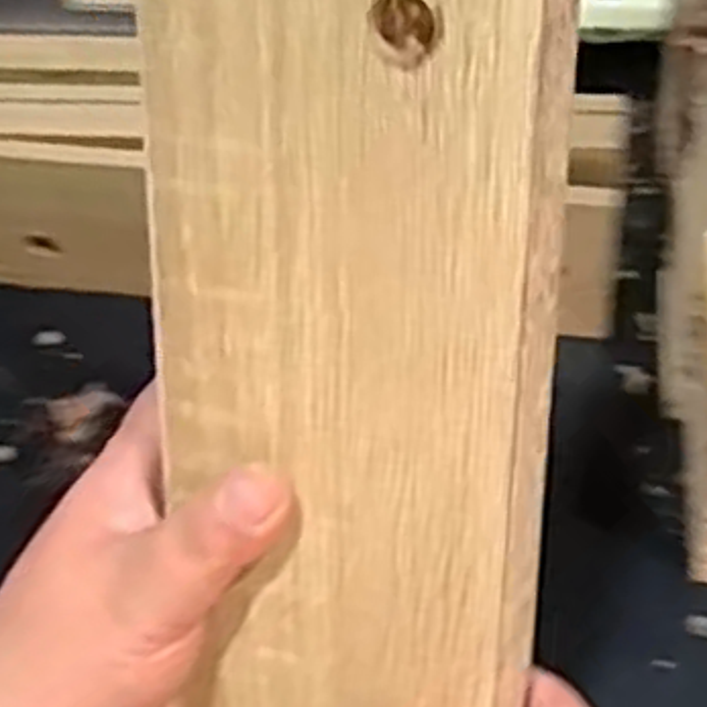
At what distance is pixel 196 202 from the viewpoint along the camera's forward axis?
28.1cm

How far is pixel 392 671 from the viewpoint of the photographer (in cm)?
31.4

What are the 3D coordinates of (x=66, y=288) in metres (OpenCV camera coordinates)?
(-0.161, -0.038, 0.690)

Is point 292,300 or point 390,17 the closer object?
point 390,17

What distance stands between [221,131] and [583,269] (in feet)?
1.133

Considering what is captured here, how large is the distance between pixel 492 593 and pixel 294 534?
2.07 inches

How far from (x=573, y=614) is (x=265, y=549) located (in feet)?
0.760

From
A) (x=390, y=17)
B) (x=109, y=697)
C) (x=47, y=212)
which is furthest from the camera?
(x=47, y=212)

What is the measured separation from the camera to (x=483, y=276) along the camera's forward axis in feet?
0.853

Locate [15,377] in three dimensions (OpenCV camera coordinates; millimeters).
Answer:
(-174, 12, 639)

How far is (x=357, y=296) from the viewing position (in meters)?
0.273

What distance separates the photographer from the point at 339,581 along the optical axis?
310 mm

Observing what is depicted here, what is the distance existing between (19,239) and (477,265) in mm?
462

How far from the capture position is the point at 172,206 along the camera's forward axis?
11.14 inches

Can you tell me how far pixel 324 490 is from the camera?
300mm

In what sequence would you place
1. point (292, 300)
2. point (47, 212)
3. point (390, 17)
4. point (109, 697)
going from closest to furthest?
point (390, 17), point (292, 300), point (109, 697), point (47, 212)

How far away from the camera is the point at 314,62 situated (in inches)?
10.10

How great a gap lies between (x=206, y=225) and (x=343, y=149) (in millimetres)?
41

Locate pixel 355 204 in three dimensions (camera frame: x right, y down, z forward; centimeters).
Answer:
(0.1, -3.3, 26.4)

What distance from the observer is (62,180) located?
63.6cm

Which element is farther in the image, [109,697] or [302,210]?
[109,697]

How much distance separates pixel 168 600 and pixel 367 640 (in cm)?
5.2
